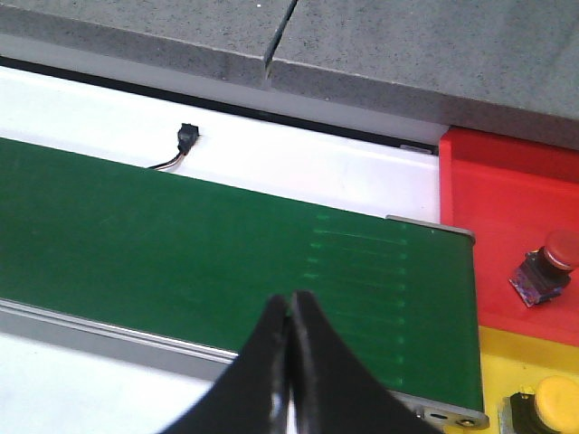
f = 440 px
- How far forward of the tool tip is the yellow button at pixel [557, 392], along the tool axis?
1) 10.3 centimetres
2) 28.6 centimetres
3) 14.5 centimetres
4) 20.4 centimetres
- 3
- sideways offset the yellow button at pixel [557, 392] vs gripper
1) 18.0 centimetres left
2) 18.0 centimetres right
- 2
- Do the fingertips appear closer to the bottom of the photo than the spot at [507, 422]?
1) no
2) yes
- 1
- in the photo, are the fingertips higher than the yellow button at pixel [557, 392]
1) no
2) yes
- 2
